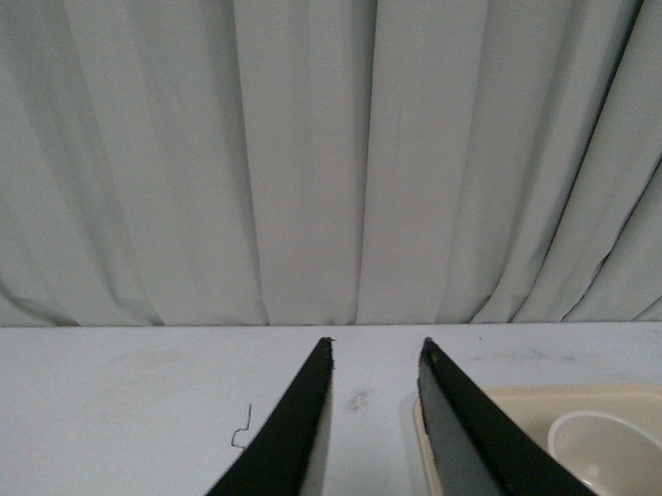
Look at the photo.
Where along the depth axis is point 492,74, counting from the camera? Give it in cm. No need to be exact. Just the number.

38

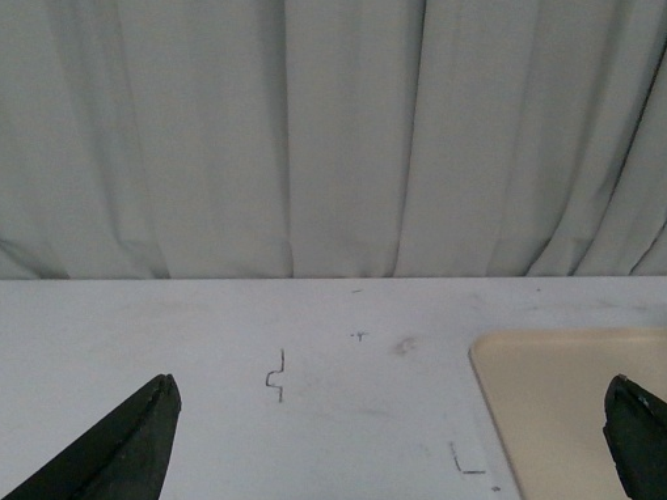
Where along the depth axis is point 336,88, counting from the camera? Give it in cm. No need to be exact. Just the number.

48

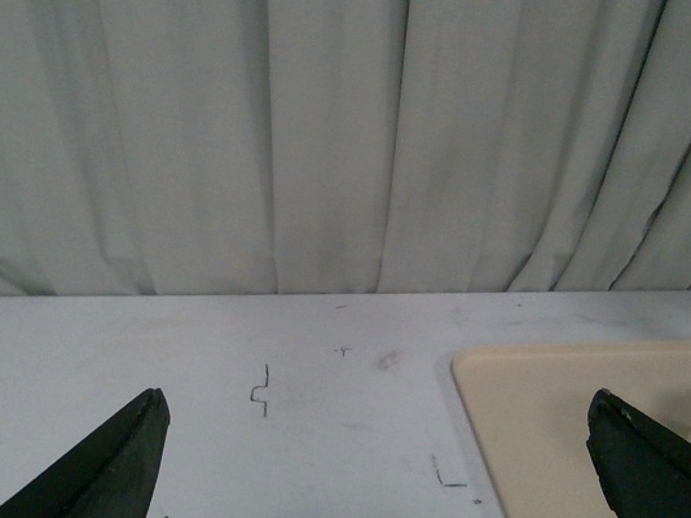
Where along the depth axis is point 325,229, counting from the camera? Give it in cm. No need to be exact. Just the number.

56

